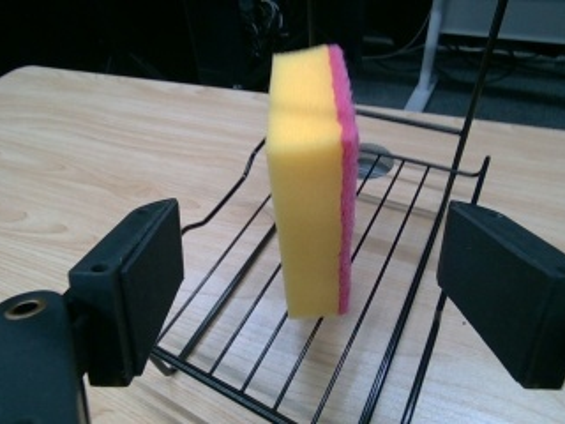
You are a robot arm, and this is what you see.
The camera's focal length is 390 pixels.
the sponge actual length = 12.2 centimeters
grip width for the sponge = 2.8 centimeters
